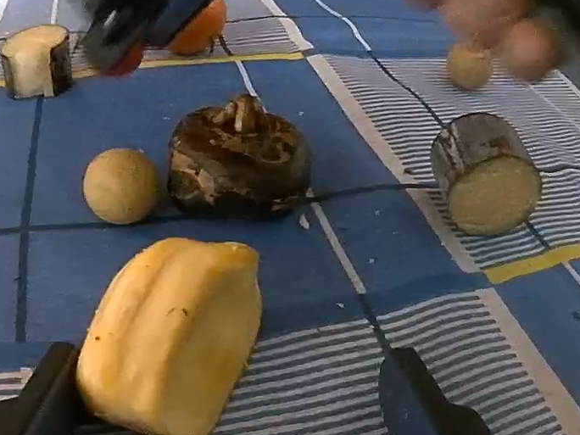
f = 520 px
In a Cartesian frame with y pointing up over the image, would subtracting the y of the dark brown wrinkled fruit at x=237, y=161 from the y of the yellow fruit at x=172, y=333 give a positive or negative number?
negative
Scanning this photo from bottom to top, which of the yellow fruit at x=172, y=333 or the dark brown wrinkled fruit at x=237, y=161 do you reach last?
the dark brown wrinkled fruit
Would turning the camera left swing it away from or toward the yellow fruit at x=172, y=333?
toward
To bring the camera into contact with one of the dark brown wrinkled fruit at x=237, y=161 or the yellow fruit at x=172, y=333, which needs less travel?
the yellow fruit
